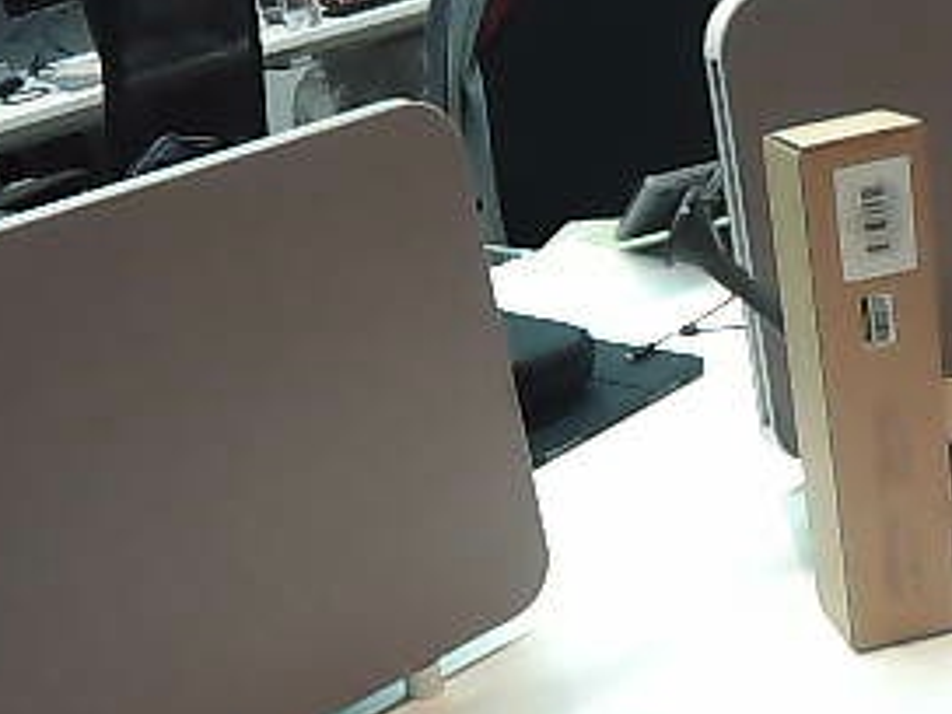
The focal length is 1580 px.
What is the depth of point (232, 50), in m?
3.306
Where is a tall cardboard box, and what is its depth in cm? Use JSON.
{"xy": [848, 176], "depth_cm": 80.8}
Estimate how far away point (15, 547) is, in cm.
77.3
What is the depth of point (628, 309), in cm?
155.0
